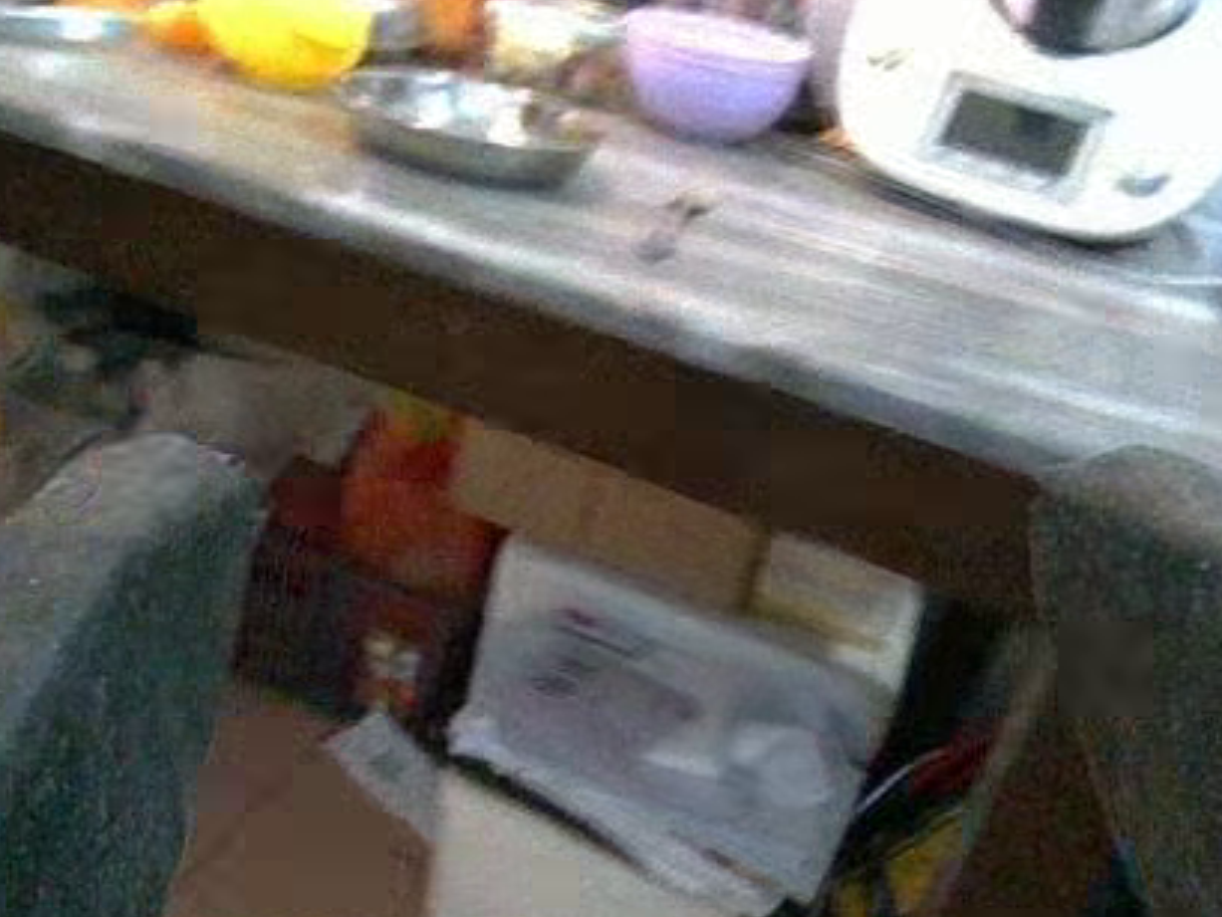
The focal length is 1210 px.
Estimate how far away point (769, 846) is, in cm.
88.7
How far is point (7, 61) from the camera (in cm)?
67.1
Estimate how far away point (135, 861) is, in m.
0.076
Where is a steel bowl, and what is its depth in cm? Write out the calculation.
Location: (470, 141)
Edges: (339, 98), (587, 155)
Apparent size = sqrt((587 - 339)^2 + (155 - 98)^2) = 254 px
Physical size: about 13.7 cm
Distance = focal length * physical size / apparent size = 1210 * 13.7 / 254 = 65.3 cm
